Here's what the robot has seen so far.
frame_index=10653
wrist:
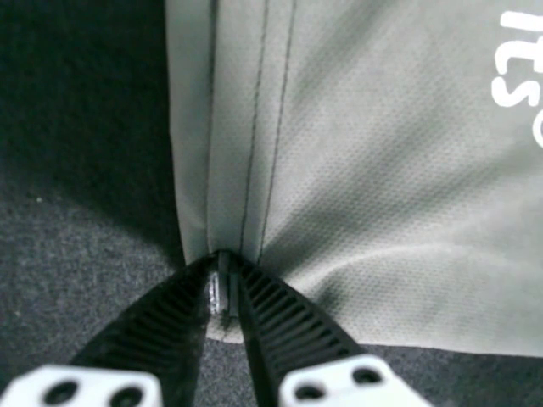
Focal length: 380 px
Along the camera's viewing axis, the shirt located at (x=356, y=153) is 126 millimetres out.
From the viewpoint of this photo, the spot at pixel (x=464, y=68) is 126 millimetres away.
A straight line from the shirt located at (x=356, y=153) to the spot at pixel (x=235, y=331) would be 74 millimetres long.
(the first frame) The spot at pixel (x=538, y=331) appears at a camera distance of 147 millimetres.
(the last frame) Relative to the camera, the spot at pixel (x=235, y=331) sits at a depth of 136 millimetres.
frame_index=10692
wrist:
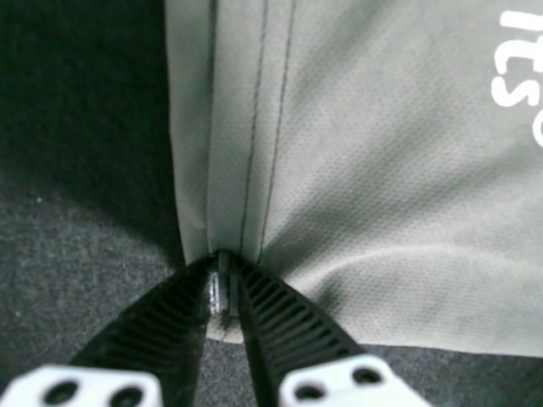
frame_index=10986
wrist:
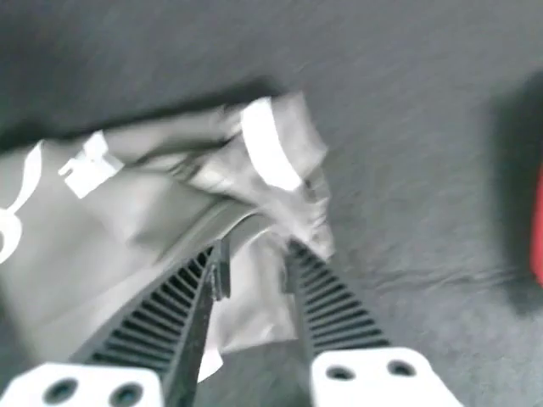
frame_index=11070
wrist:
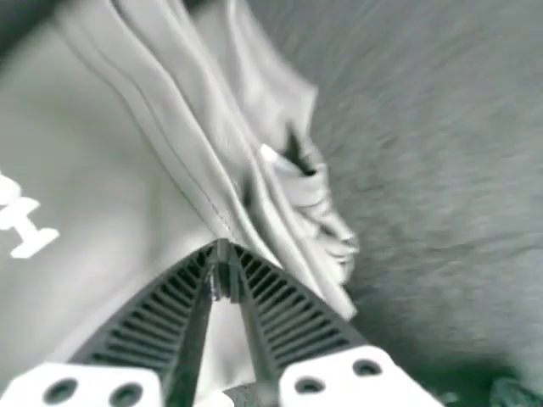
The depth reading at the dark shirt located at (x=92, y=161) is 148 millimetres.
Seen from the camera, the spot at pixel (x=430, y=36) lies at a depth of 127 millimetres.
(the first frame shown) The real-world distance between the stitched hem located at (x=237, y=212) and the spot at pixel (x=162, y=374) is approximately 57 millimetres.
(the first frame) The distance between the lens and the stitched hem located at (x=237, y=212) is 125 millimetres.
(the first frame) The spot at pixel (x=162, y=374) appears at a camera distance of 79 millimetres.
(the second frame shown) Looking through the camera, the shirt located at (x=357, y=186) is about 123 millimetres away.
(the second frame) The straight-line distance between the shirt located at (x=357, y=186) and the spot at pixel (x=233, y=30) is 60 millimetres.
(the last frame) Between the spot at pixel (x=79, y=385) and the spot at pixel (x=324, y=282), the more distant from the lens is the spot at pixel (x=324, y=282).
